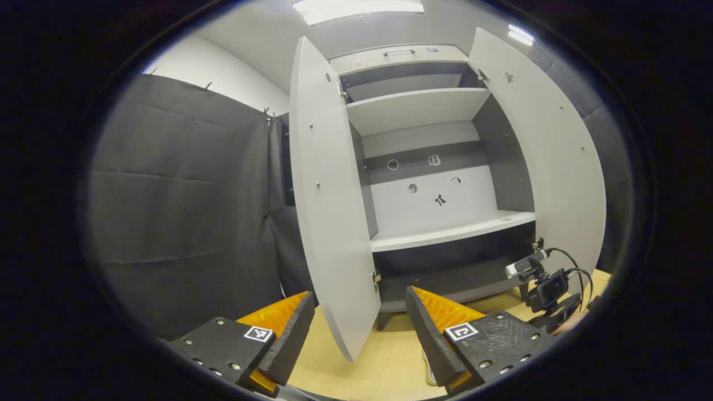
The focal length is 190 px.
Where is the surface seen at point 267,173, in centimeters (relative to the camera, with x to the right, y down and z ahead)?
(-55.6, -19.2, 102.6)

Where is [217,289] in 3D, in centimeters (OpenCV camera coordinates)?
(-66.8, 47.7, 57.9)

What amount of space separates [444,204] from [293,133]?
59.2 centimetres

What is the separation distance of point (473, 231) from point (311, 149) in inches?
14.86

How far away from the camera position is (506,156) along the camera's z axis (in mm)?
431

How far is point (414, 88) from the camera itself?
0.641m

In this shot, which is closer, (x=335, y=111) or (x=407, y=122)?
(x=335, y=111)

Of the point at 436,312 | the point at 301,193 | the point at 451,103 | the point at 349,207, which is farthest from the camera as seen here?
the point at 451,103

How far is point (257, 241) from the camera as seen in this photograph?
37.34 inches

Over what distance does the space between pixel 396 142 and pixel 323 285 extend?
0.656 m

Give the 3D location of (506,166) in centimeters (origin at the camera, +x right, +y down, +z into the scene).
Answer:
(49.7, -13.2, 44.1)

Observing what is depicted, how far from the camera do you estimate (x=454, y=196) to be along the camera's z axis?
2.026ft

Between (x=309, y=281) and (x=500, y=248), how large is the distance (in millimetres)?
954

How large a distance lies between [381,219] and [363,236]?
0.278 meters

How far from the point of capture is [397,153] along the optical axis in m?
0.676

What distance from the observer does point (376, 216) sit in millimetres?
673

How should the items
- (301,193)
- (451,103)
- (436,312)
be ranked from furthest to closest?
1. (451,103)
2. (301,193)
3. (436,312)

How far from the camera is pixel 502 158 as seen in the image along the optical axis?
0.456m

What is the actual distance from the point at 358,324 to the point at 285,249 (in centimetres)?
79.6

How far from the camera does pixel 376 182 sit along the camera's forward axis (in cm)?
68.5

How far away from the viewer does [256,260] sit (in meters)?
0.893

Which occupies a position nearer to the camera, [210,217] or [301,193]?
[301,193]

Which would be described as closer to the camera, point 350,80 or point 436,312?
point 436,312
